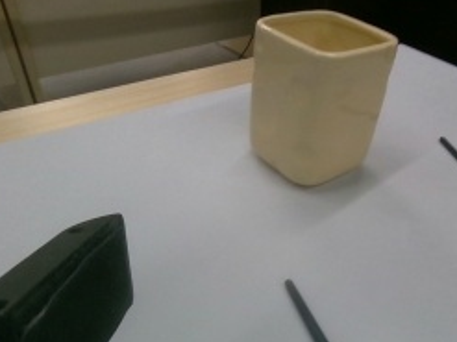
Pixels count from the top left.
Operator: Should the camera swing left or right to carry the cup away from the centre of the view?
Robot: left
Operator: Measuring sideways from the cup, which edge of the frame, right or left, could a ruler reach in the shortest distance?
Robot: right
